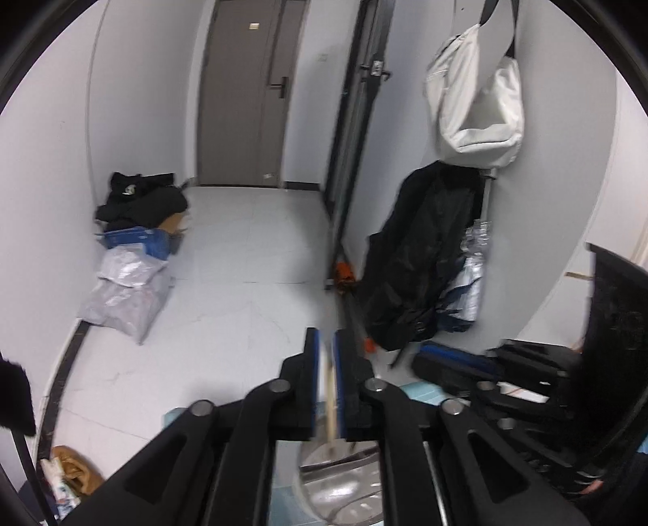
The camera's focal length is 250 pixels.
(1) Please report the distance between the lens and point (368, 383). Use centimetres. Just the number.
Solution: 7.9
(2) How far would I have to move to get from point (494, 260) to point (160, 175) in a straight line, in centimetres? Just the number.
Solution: 153.4
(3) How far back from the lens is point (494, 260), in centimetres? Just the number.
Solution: 40.8
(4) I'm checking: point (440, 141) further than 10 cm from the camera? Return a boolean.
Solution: true
